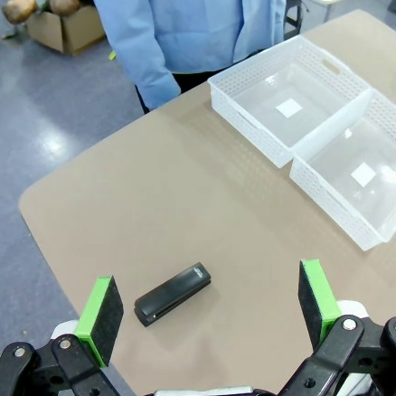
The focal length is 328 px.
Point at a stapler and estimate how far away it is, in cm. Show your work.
Position in the image: (174, 294)
Opposite edges: (136, 316), (206, 269)
Span in pixels = sqrt((206 - 136)^2 + (316 - 269)^2) = 84 px
Physical span ≈ 11.8 cm
Depth = focal length * physical span / span in pixels = 328 * 11.8 / 84 = 46.1 cm
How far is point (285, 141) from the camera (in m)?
0.615
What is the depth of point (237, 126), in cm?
62.0
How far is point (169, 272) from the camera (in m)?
0.493
